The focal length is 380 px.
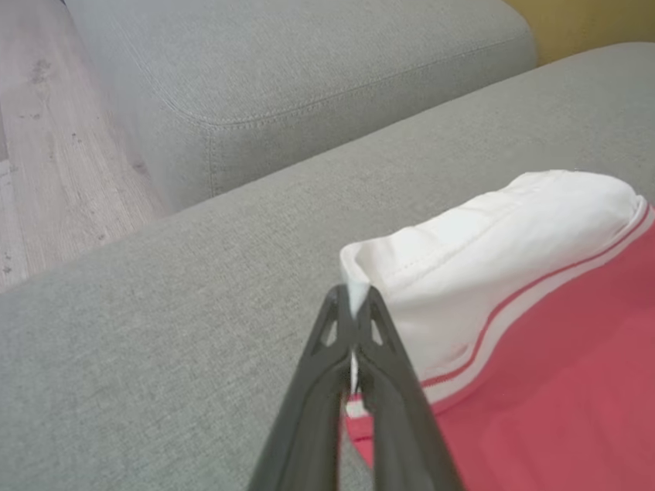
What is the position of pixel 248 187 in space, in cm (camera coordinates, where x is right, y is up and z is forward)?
(-5.8, 4.3, 28.9)

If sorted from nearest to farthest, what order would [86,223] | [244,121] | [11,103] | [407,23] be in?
[244,121] → [407,23] → [86,223] → [11,103]

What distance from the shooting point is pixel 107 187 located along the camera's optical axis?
798 mm

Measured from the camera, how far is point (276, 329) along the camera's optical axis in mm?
195

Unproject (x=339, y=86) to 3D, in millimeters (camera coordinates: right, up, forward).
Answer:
(13, 173, 420)

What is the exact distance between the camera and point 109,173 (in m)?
0.824

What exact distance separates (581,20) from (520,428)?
0.641 m

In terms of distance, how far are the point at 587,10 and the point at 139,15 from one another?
2.031ft

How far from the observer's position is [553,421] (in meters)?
0.155

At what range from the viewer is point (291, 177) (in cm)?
29.1

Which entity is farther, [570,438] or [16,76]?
[16,76]

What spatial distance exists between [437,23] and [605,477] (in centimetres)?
51.4

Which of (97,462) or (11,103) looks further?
(11,103)

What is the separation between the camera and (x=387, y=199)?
257 millimetres

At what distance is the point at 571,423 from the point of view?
0.507 feet

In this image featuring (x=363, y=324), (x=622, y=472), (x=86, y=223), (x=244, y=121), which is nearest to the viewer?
(x=363, y=324)

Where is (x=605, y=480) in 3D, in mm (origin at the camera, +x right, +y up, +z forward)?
(113, -95, 137)

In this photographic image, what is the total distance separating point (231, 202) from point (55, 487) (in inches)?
7.26

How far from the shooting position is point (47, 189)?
79.8 cm

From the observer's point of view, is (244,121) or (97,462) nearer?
(97,462)

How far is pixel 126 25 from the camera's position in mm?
499

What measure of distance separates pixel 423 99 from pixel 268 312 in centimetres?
37.1

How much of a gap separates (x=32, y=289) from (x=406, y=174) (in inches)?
9.88
